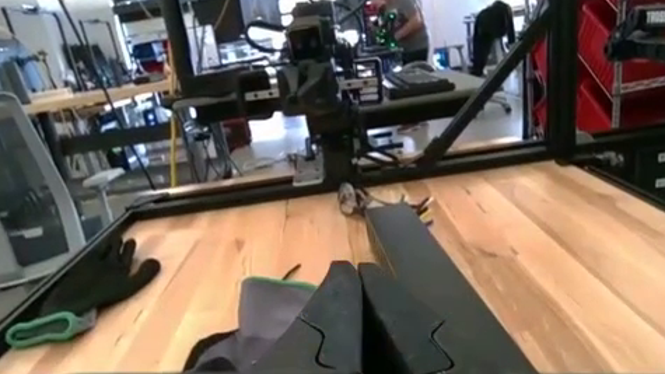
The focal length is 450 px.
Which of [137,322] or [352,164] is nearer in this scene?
[137,322]

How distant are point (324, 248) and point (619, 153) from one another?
0.509m

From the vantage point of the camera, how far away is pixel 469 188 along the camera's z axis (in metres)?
0.644

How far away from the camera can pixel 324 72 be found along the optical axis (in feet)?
1.773

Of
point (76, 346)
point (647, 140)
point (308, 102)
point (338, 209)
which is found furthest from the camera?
point (647, 140)

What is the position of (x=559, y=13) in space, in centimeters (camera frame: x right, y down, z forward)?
(31.5, -24.1, 64.5)

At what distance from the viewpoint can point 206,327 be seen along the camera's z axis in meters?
0.411

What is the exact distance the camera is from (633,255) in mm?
428

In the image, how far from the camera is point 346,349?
0.209 ft

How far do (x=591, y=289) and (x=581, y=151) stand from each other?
1.253 ft

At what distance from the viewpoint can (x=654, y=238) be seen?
450mm

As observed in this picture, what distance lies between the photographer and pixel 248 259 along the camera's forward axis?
532 millimetres

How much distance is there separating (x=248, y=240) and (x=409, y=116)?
340 mm

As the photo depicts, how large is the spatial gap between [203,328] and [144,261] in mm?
190

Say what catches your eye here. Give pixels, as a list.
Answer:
- person (399, 10)
- cables (423, 210)

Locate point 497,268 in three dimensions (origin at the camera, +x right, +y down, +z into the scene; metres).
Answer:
(0.160, 0.079, 0.439)

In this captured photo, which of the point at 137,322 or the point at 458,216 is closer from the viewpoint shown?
the point at 137,322

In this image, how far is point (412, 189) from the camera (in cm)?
67.8
